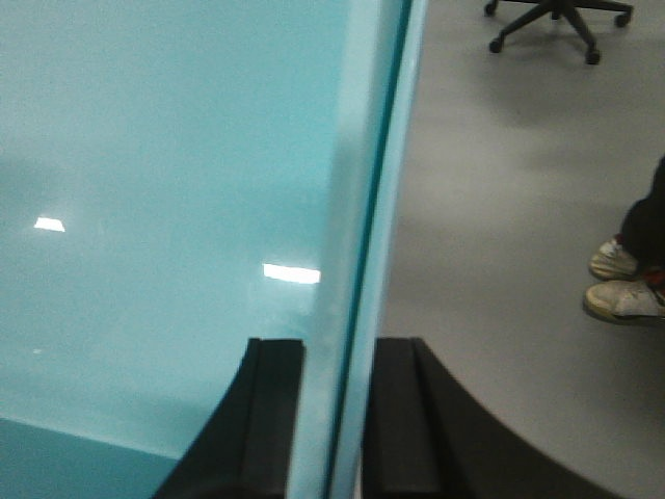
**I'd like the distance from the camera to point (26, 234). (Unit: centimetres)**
21.7 cm

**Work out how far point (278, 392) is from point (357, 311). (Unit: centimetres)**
2.8 cm

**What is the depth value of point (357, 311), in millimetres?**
109 mm

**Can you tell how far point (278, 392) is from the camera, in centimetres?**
8.8 cm

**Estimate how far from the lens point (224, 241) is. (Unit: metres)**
0.197 m

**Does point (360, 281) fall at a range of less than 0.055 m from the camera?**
no

